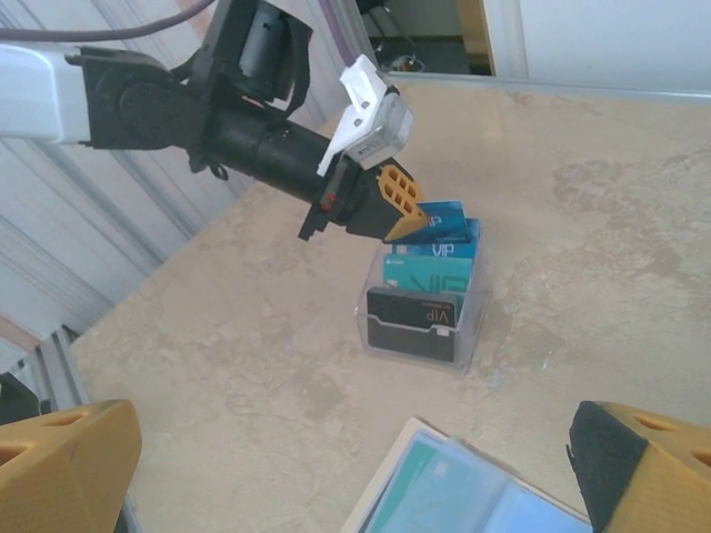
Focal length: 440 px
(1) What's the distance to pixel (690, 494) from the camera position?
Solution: 63 mm
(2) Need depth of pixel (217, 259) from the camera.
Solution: 653 mm
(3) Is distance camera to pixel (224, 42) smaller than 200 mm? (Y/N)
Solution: N
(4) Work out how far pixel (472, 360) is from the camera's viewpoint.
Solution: 386 mm
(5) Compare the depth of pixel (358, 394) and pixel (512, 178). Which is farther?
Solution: pixel (512, 178)
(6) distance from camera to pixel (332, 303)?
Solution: 499 mm
